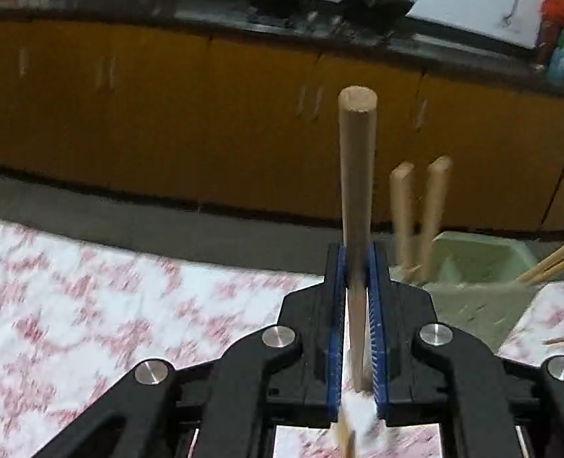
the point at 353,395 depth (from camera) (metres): 0.352
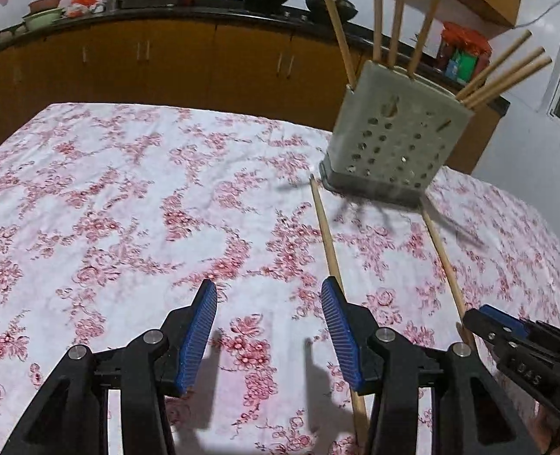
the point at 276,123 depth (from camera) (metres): 0.376
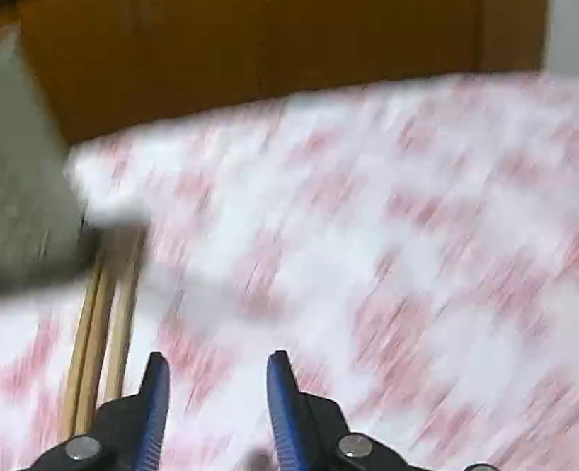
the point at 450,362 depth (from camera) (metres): 0.189
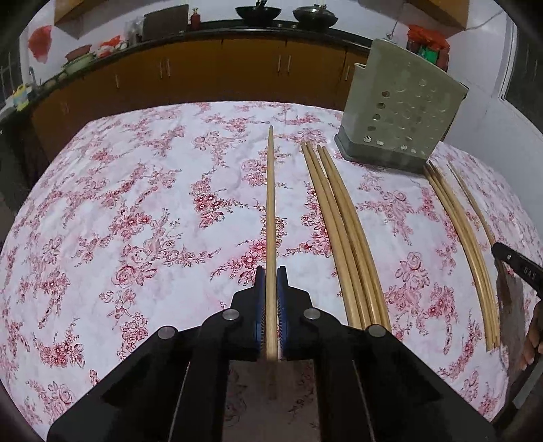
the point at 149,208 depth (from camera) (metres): 0.156
